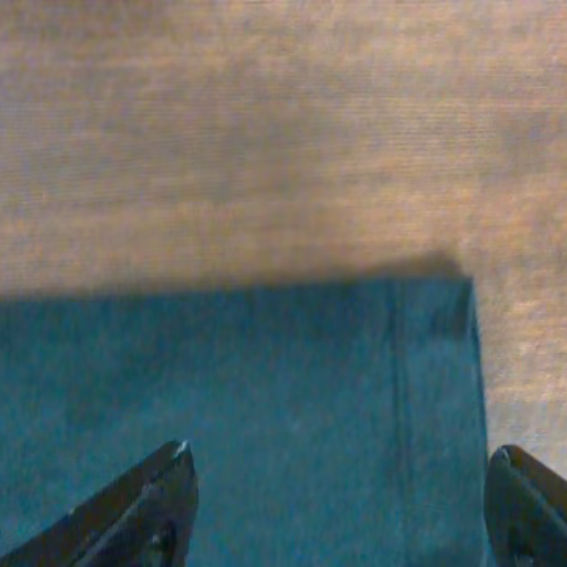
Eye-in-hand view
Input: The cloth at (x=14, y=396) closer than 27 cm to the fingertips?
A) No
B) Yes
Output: B
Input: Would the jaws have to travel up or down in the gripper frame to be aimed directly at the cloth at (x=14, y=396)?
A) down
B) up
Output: A
